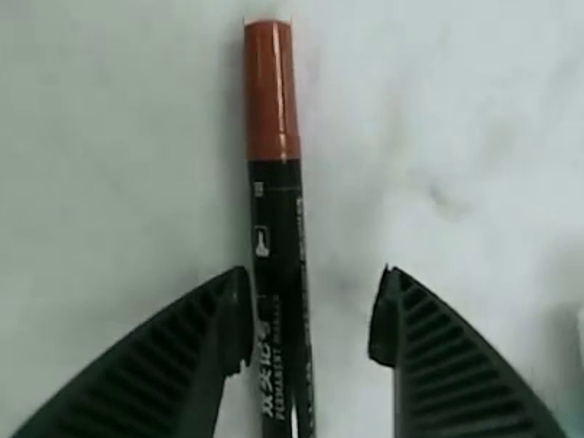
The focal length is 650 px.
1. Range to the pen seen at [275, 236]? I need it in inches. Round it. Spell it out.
five inches
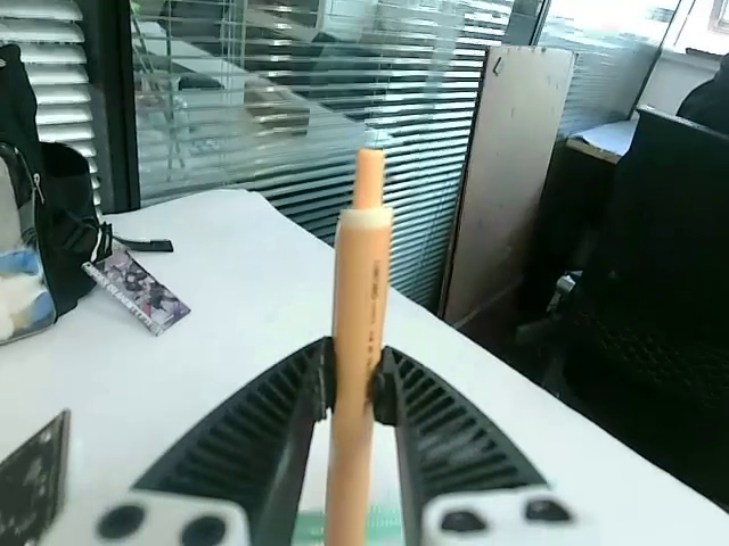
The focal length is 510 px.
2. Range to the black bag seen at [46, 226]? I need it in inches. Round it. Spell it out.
eighteen inches
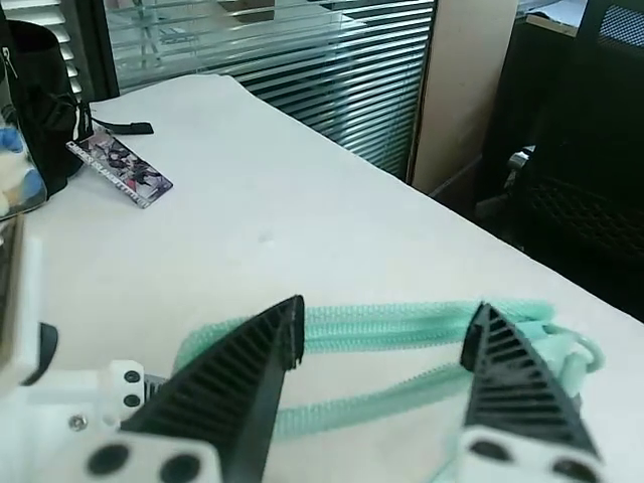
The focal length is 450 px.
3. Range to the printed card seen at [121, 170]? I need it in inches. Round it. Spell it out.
eighteen inches
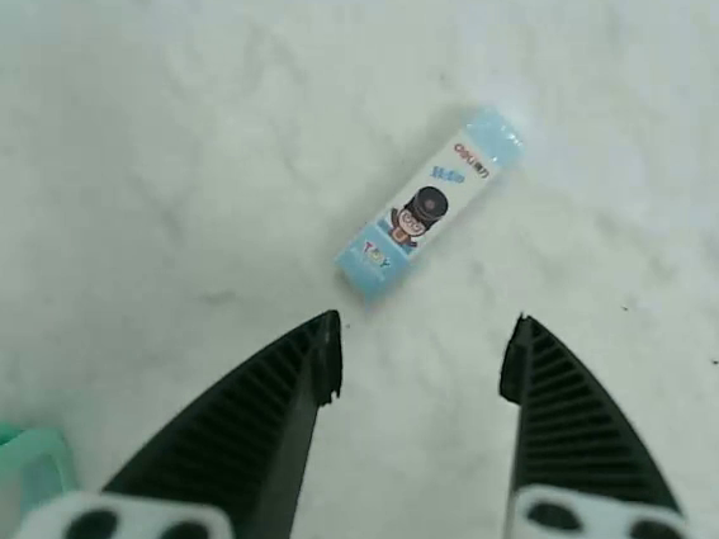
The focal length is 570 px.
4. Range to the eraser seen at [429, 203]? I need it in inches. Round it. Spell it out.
seven inches
